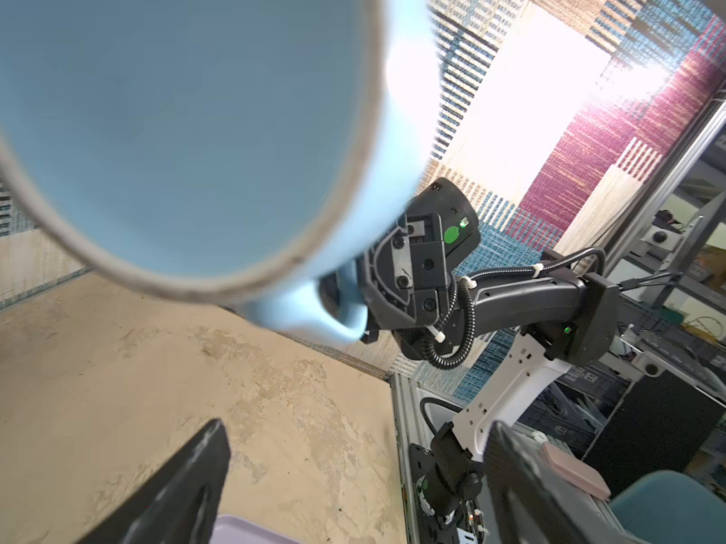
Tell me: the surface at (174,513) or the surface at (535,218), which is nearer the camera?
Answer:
surface at (174,513)
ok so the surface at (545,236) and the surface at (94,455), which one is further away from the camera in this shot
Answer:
surface at (545,236)
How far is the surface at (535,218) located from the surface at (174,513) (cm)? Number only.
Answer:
78.8
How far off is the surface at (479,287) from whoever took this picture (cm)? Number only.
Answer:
32.3
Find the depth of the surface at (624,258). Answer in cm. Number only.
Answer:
70.0
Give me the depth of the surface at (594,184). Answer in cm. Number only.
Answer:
66.7
